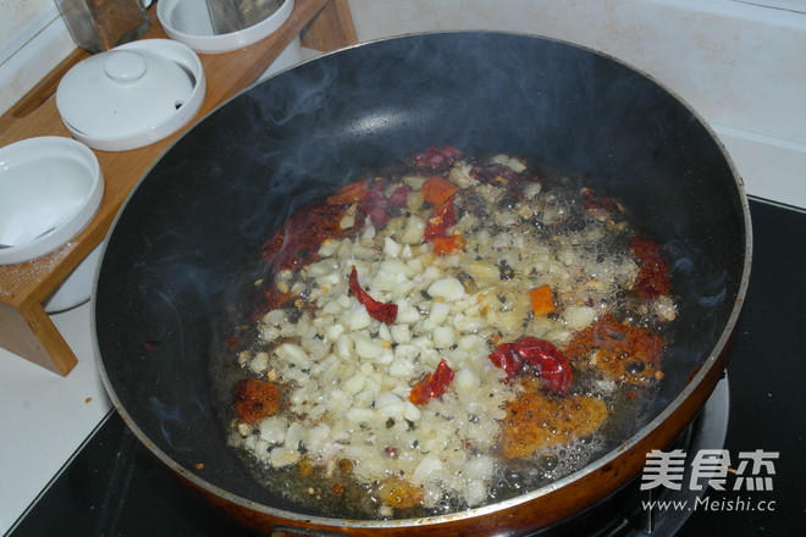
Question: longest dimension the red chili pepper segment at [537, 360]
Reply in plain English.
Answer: End to end, the red chili pepper segment at [537, 360] spans about 3.9 centimetres.

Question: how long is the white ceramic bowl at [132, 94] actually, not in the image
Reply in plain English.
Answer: End to end, the white ceramic bowl at [132, 94] spans about 7.8 centimetres.

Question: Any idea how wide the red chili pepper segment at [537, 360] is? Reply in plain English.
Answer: The real-world width of the red chili pepper segment at [537, 360] is close to 2.4 centimetres.

